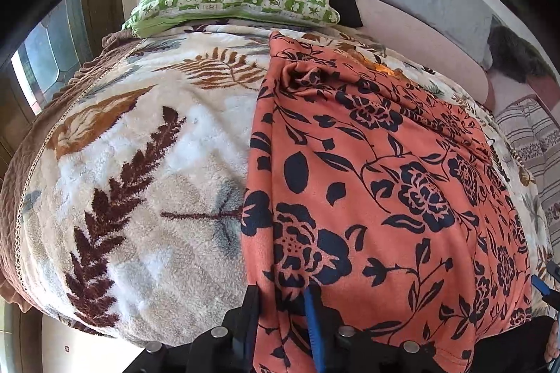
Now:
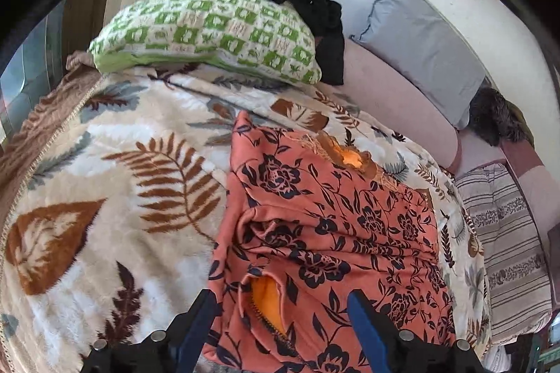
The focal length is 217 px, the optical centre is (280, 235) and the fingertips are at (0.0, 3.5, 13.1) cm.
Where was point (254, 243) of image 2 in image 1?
[300, 89]
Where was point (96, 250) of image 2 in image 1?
[143, 108]
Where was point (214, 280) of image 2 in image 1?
[264, 99]
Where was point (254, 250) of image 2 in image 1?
[300, 93]
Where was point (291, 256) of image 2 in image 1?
[338, 97]
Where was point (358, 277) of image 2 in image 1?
[413, 131]
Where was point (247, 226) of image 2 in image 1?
[291, 76]
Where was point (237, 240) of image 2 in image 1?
[283, 83]
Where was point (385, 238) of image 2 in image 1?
[431, 117]
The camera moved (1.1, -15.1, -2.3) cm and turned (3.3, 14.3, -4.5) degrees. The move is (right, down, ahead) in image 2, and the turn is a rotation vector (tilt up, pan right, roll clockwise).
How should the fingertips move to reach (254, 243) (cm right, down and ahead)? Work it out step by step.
Match in image 1: (300, 89)
Lens distortion: too large to triangulate
Depth by eye: about 21.9 cm
Right of the camera = (x - centre x) * depth / focal length = (254 - 280) * 21.9 / 217 = -2.6 cm
Down from the camera = (y - centre y) * depth / focal length = (243 - 235) * 21.9 / 217 = 0.8 cm
Offset = (right, down, depth) - fingertips = (-2.6, 0.8, 21.9) - (0.0, 3.5, 13.1) = (-2.6, -2.7, 8.8) cm
Between the fingers? no
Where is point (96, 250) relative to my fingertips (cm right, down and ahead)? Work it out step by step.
Match in image 1: (143, 108)
Lens distortion: too large to triangulate
Depth by eye: about 15.4 cm
Right of the camera: about -17.9 cm
Down from the camera: about 1.4 cm
Offset = (right, down, depth) - fingertips = (-17.9, 1.4, 15.4) - (0.0, 3.5, 13.1) = (-17.9, -2.1, 2.3) cm
Between the fingers? no
